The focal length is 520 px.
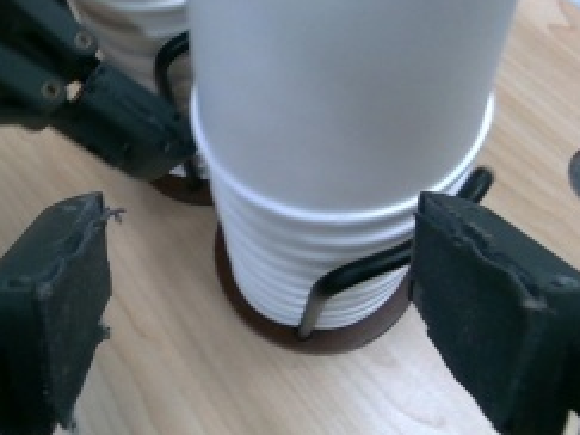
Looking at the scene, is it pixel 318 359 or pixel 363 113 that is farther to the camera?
pixel 318 359

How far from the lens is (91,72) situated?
5.84 inches

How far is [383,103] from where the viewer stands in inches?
4.72

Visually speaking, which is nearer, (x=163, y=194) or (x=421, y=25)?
(x=421, y=25)

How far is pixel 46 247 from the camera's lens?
0.07 m

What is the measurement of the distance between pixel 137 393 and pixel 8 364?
210 mm

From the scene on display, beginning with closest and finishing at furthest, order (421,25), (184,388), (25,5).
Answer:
1. (421,25)
2. (25,5)
3. (184,388)

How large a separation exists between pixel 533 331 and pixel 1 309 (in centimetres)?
7.0

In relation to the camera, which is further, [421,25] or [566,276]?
[421,25]

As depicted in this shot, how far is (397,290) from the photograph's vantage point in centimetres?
27.0

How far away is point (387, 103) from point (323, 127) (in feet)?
0.05

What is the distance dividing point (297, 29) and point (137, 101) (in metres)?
0.07

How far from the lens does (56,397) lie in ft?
0.23

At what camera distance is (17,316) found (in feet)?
0.21

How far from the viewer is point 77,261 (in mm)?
75

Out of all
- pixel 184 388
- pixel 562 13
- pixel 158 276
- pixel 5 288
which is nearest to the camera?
pixel 5 288

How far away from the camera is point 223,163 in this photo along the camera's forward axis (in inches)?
5.98

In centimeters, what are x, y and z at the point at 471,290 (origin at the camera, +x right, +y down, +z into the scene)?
(2.8, 1.1, 8.6)

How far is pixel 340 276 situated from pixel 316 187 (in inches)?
1.70

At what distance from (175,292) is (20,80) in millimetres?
171

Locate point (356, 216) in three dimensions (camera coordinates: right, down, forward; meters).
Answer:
(0.018, 0.000, 0.152)

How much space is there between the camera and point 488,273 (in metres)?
0.08

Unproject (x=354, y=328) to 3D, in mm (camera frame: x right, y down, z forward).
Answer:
(30, 54, 261)
